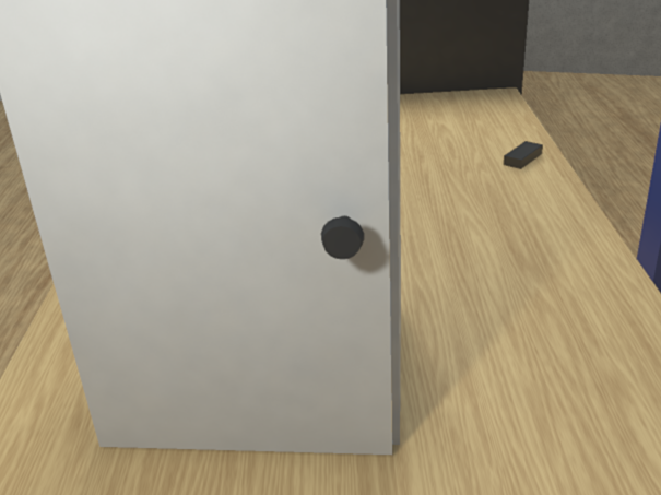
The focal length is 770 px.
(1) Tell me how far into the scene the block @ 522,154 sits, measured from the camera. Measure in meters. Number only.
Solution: 1.069
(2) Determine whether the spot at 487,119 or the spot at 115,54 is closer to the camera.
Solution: spot at 115,54
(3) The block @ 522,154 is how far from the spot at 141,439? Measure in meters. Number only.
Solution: 0.679
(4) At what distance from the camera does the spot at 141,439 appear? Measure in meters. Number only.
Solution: 0.618
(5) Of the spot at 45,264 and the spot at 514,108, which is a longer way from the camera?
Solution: spot at 45,264
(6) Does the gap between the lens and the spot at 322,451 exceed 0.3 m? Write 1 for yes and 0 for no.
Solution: 1
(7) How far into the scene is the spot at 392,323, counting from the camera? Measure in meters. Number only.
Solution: 0.558
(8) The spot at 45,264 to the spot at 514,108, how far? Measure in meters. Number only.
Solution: 1.680
